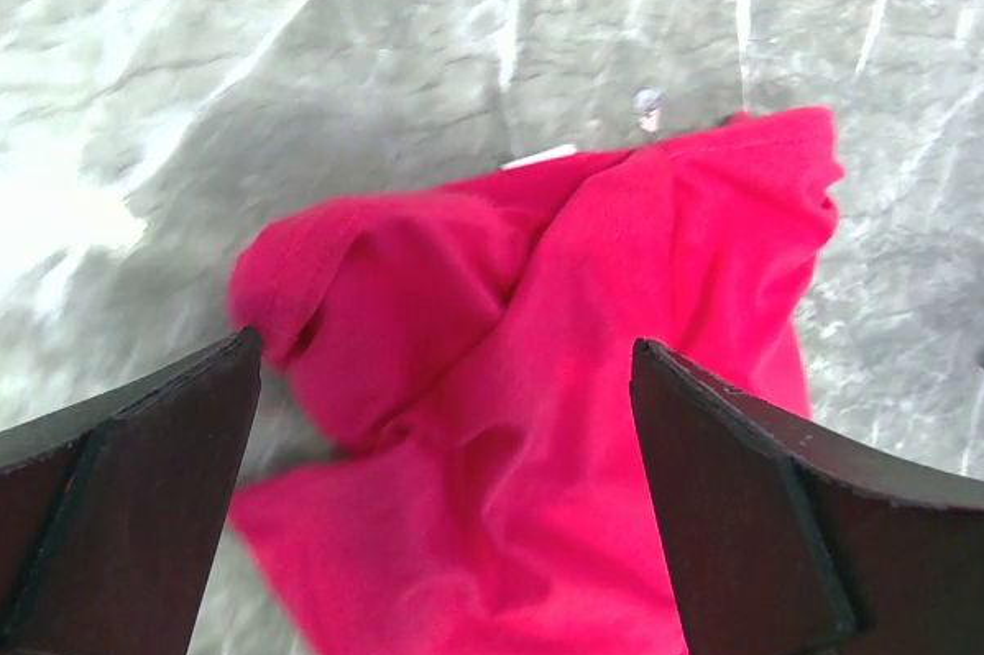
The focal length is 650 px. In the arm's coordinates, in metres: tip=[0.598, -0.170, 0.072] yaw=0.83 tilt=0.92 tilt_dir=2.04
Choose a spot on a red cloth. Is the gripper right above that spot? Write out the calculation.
Red cloth: at (450, 327)
Spot straight below the gripper: (396, 330)
Gap right in the picture ≈ 0.016 m
Gap up in the picture ≈ 0.001 m
Picture right, in the arm's axes = (cos(yaw), sin(yaw)) = (cos(0.83), sin(0.83)) = (0.675, 0.738)
Picture up, in the arm's axes = (-sin(yaw), cos(yaw)) = (-0.738, 0.675)
Move = gap right * picture right + gap up * picture up = 0.016 * (0.675, 0.738) + 0.001 * (-0.738, 0.675) = (0.010, 0.012) m
Target = tip + move = (0.598, -0.170) + (0.010, 0.012) = (0.608, -0.158) m
Distance to move = sqrt(0.010^2 + 0.012^2) = 0.016 m
Lined up (within 0.02 m)? 0.016 < 0.02, so yes
